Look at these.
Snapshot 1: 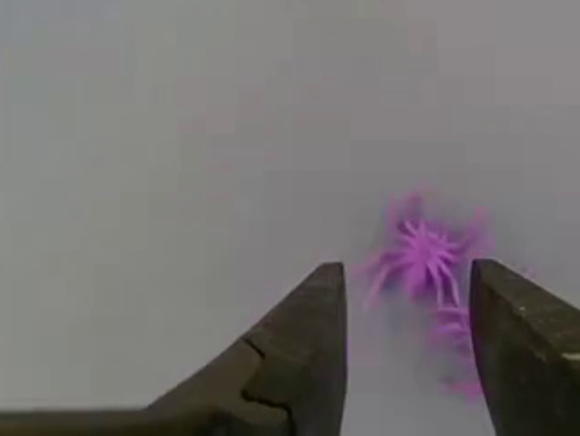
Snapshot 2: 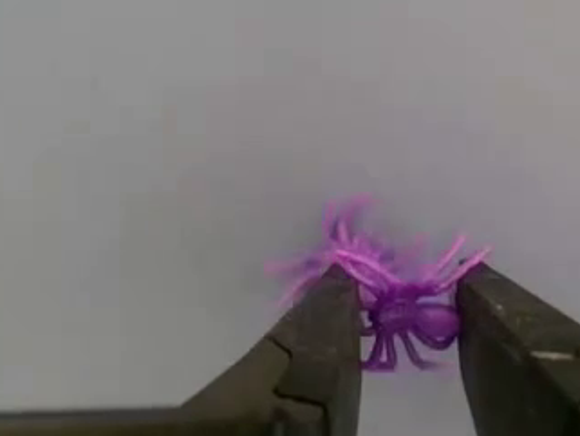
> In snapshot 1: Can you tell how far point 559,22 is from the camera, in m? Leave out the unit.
0.130
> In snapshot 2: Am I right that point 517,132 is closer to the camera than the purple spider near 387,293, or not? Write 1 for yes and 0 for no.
0
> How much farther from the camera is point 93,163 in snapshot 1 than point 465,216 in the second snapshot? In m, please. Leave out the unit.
0.031
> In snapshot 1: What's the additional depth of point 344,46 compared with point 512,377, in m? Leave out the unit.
0.060
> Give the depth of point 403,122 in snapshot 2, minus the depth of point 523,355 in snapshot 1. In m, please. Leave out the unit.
0.049
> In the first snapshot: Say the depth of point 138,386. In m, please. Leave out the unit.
0.157
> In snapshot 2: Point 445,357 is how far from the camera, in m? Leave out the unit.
0.129
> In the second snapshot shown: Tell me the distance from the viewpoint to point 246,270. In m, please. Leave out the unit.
0.131
